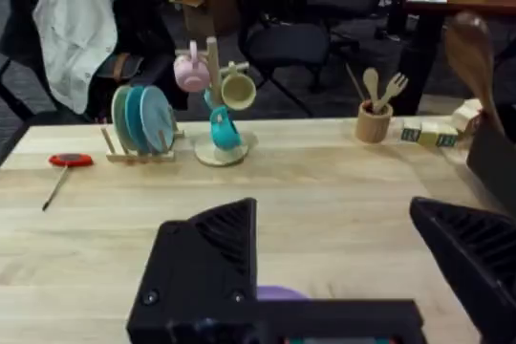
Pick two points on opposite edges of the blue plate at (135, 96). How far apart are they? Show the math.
True size: about 10.9 cm
Edge pixels: (133, 87), (139, 151)
Size in the image = sqrt((139 - 133)^2 + (151 - 87)^2) = 64 px
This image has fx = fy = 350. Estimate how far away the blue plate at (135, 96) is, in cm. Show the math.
Distance = focal length * true size / size in the image = 350 * 10.9 / 64 = 59.6 cm
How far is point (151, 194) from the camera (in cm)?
59.1
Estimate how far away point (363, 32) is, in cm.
291.6
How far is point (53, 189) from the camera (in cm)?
60.9
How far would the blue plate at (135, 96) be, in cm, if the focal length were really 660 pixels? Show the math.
Distance = focal length * true size / size in the image = 660 * 10.9 / 64 = 112.4 cm
